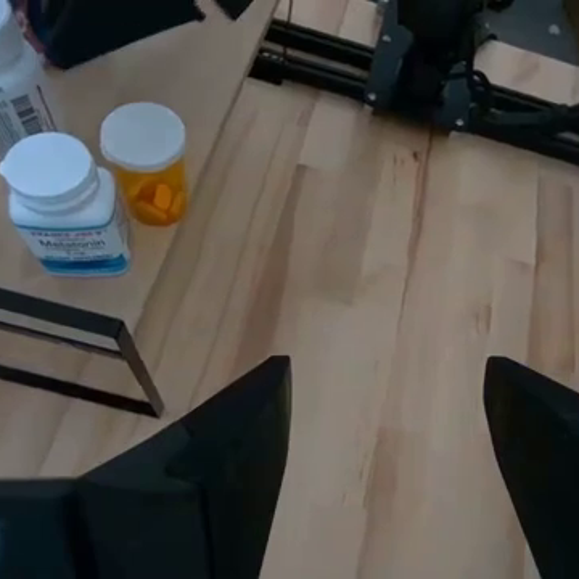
> Assuming grippers parked at each side edge of the image and the closer one picks things up, will the right gripper pick up the carried orange bottle at pixel (143, 127)?
No
> Which side of the image, left or right, is farther from the carried orange bottle at pixel (143, 127)?
Right
